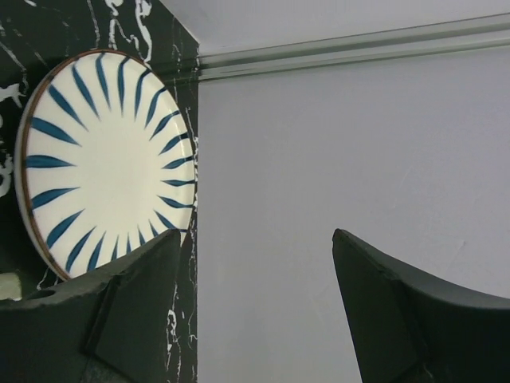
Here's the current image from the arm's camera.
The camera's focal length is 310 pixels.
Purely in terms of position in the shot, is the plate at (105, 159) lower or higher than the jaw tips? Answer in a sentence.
The plate at (105, 159) is higher in the shot.

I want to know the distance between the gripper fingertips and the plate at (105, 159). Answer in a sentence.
The plate at (105, 159) is located 16.6 cm from the end effector's fingertips.

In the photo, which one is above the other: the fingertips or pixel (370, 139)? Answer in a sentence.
Pixel (370, 139) appears above the fingertips in the photo.

